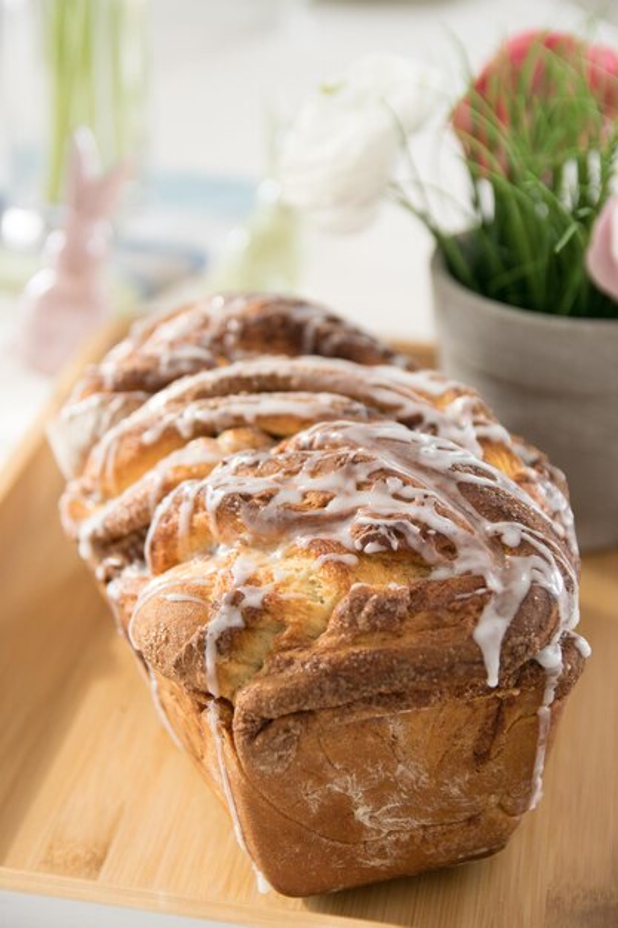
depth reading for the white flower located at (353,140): 80 cm.
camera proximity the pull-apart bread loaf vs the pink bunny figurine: The pull-apart bread loaf.
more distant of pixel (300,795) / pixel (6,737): Pixel (6,737).
